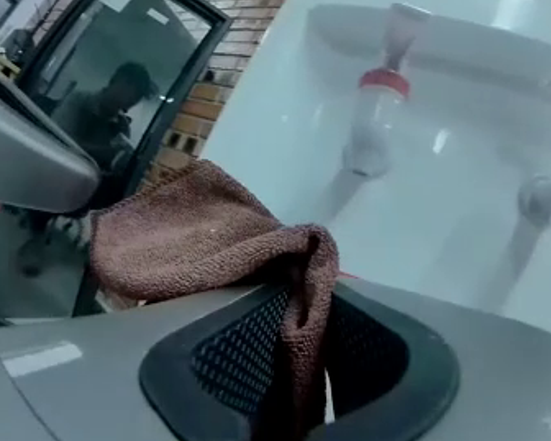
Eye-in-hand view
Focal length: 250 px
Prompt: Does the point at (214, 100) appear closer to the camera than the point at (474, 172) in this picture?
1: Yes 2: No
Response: 2

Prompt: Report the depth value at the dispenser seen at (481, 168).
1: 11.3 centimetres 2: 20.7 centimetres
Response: 1

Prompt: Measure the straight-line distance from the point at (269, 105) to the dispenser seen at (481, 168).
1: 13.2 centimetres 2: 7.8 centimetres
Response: 1

